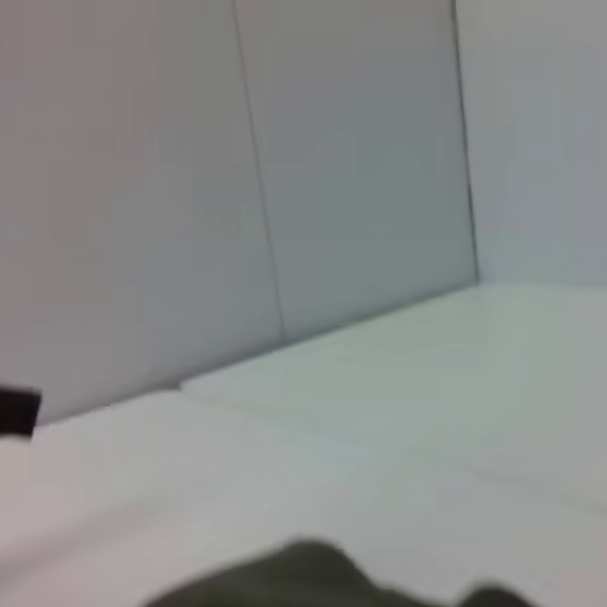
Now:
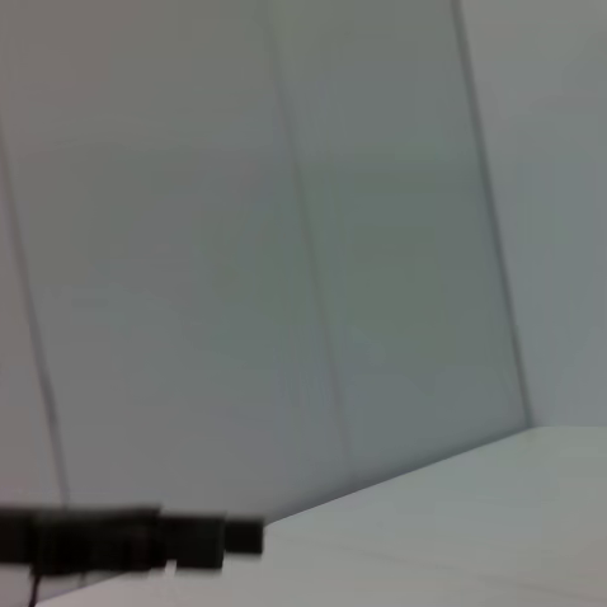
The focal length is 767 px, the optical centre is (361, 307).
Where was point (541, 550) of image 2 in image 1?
[457, 418]
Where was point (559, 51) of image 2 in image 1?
out of view
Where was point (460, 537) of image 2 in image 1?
[377, 402]
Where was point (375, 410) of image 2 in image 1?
[303, 264]
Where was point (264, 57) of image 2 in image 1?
out of view
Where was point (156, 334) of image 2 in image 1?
[47, 173]
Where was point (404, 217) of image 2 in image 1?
[342, 49]
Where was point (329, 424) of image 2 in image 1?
[252, 278]
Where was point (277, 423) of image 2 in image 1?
[193, 276]
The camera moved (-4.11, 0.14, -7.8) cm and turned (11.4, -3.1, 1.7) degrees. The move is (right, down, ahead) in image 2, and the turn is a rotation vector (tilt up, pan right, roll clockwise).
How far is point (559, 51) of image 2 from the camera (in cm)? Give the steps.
Same point in image 1: out of view, so can't triangulate
Depth by eye ≈ 121.9 cm
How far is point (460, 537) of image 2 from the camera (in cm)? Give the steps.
Same point in image 1: (377, 402)
Lens distortion: small
Corrected for the turn = (377, 402) rotated by (-11.4, 3.1, -1.7) degrees = (426, 562)
Shift in x = 426 - 460 = -34 px
Pixels from centre = 426 - 361 = 65 px
Depth = (focal length × move right - pixels from centre × move ahead) / shift = (767 × (-4.11) - 65 × (-7.8)) / (-34) = (-3152.37 - (-507)) / (-34) = -2645.37 / (-34) = 77.8 cm
